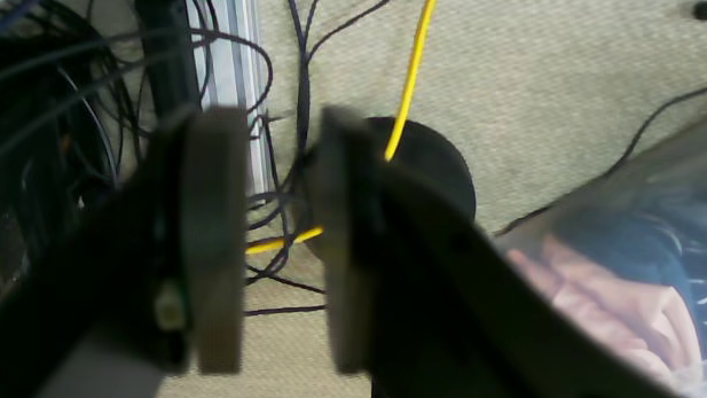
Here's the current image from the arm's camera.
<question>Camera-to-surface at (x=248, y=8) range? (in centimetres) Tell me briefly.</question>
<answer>62.4 centimeters.</answer>
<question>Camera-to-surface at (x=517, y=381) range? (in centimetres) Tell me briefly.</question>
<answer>6.4 centimeters.</answer>
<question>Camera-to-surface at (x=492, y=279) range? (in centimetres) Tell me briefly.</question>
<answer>7.9 centimeters.</answer>
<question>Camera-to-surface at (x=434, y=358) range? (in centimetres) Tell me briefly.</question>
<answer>8.0 centimeters.</answer>
